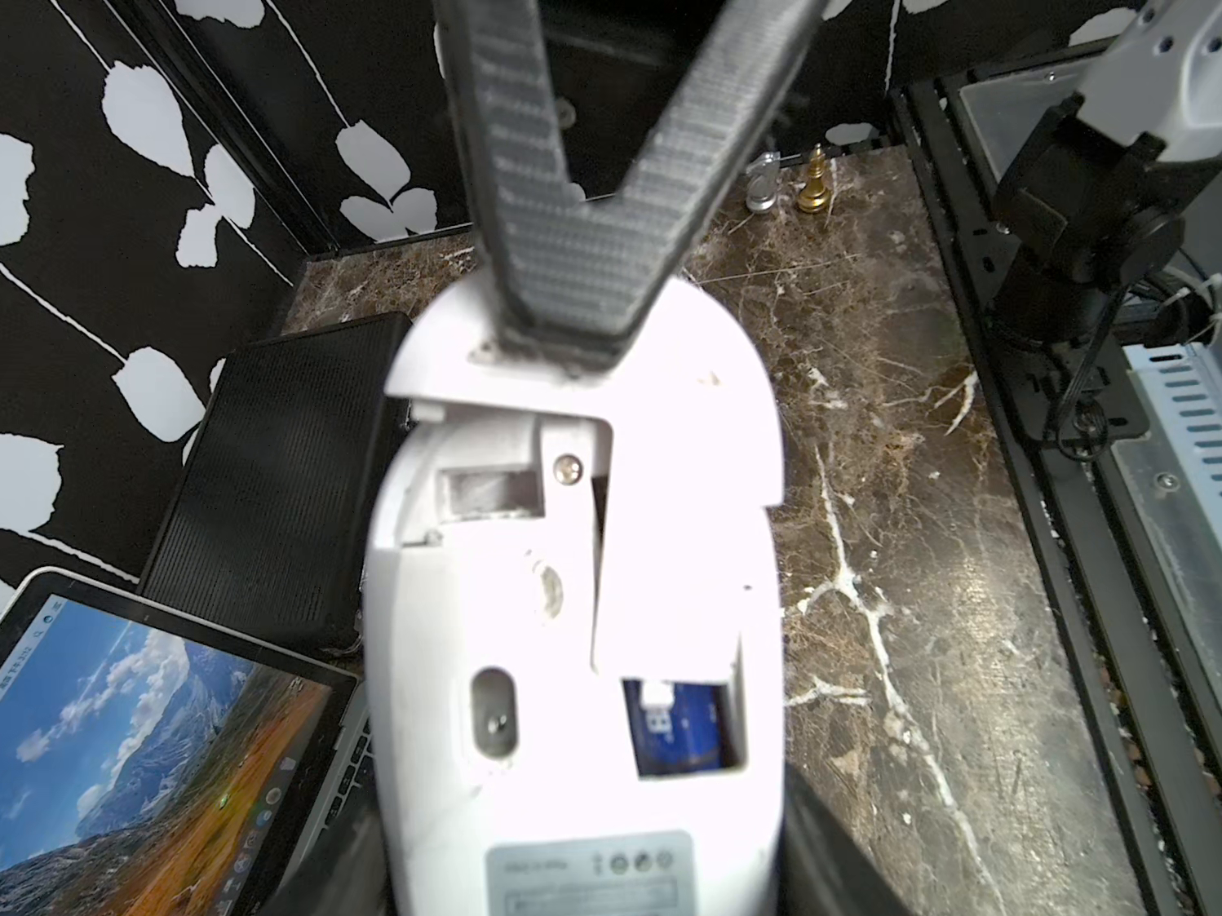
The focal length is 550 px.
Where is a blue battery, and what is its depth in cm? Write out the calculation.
Pixel: (679, 729)
Opposite edges: (631, 730), (724, 720)
Apparent size = sqrt((724 - 631)**2 + (730 - 720)**2) = 94 px
Real size ~ 1.2 cm
Distance from the camera = focal length * real size / apparent size = 550 * 1.2 / 94 = 7.0 cm
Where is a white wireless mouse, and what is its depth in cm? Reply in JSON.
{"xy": [562, 609], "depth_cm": 7.1}
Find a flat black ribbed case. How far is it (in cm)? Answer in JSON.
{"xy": [274, 482], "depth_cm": 46.2}
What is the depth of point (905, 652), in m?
0.342
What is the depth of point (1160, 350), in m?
0.383
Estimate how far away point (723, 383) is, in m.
0.075
